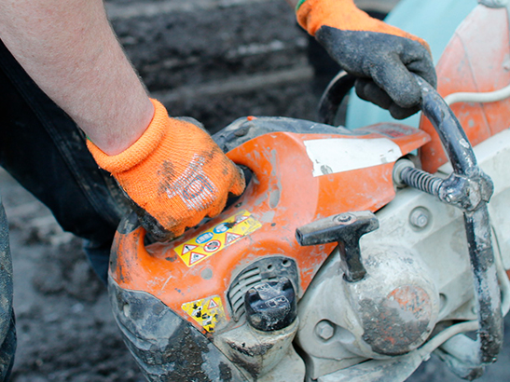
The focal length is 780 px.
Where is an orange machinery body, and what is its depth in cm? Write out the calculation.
Pixel: (258, 223)
Edge pixels: (124, 288), (420, 131)
Apparent size = √((420 − 124)² + (288 − 131)²) = 335 px
Physical size ≈ 38.5 cm
Depth = focal length × physical size / apparent size = 780 × 38.5 / 335 = 89.6 cm
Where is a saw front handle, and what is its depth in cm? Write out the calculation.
Pixel: (472, 207)
Edge pixels: (413, 75), (500, 349)
Apparent size = √((500 − 413)² + (349 − 75)²) = 287 px
Physical size ≈ 32.6 cm
Depth = focal length × physical size / apparent size = 780 × 32.6 / 287 = 88.6 cm
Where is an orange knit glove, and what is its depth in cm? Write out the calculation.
Pixel: (172, 174)
Edge pixels: (88, 142), (227, 199)
Apparent size = √((227 − 88)² + (199 − 142)²) = 150 px
Physical size ≈ 16.6 cm
Depth = focal length × physical size / apparent size = 780 × 16.6 / 150 = 86.3 cm
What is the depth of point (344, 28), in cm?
101.9
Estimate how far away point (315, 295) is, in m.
0.911
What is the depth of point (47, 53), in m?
0.752
